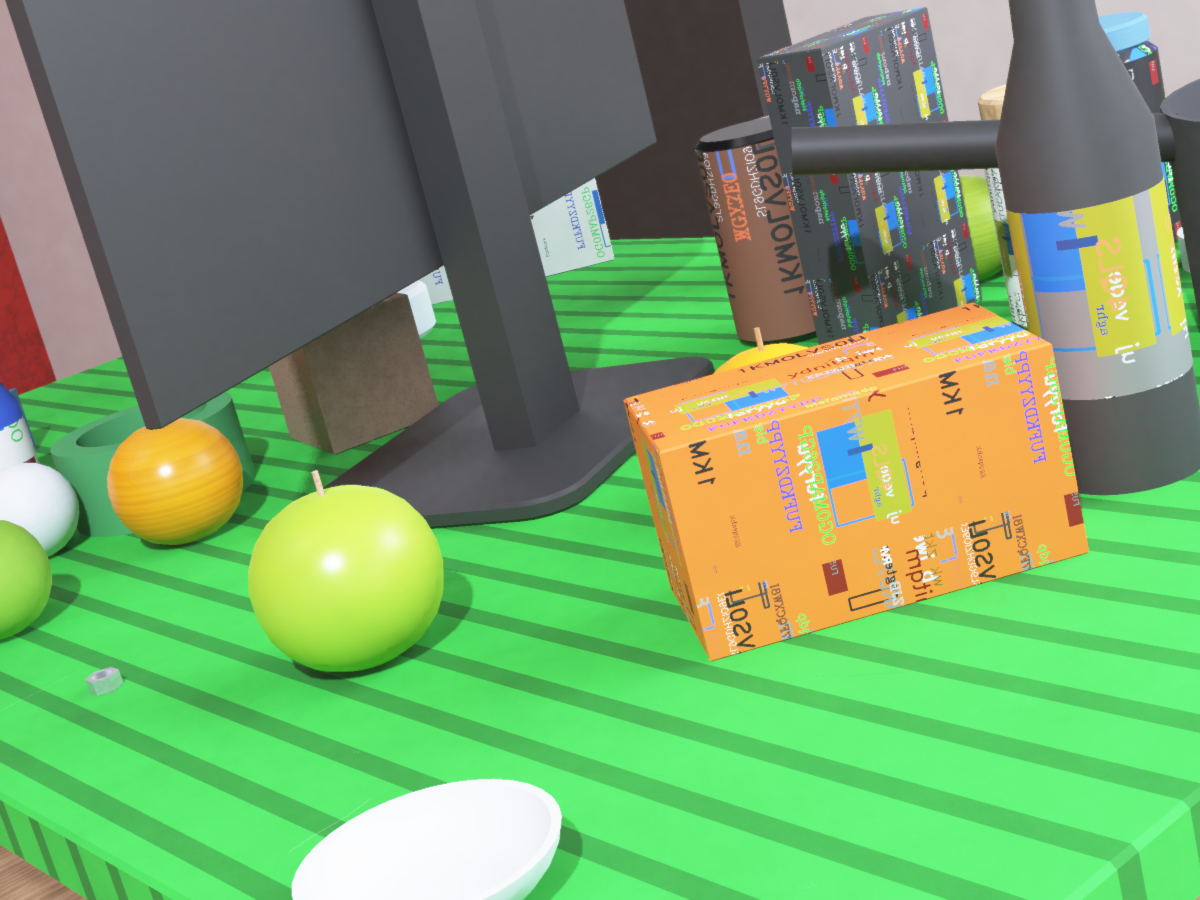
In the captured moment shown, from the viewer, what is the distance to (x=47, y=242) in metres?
5.141

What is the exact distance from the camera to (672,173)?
2654mm

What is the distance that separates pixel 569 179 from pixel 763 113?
1.453 m

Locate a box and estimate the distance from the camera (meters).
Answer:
(357, 380), 1.074 meters

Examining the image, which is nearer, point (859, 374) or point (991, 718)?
point (991, 718)

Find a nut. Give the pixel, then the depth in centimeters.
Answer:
(104, 681), 78.7 centimeters

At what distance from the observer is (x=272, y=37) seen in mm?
826

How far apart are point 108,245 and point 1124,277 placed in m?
0.389

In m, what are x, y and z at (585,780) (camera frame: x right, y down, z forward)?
(-0.005, 0.108, 0.602)

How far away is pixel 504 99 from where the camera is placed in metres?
1.009

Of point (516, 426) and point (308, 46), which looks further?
point (516, 426)

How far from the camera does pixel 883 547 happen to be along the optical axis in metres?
0.665

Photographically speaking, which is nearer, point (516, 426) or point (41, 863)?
point (41, 863)

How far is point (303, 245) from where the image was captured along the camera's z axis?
0.833 m

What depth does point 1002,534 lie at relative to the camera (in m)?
0.670

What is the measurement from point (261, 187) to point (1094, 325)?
359 mm

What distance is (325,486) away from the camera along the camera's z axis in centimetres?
97.8

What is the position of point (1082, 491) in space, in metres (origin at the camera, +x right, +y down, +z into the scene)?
(0.191, 0.016, 0.734)

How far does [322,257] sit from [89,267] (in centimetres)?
449.7
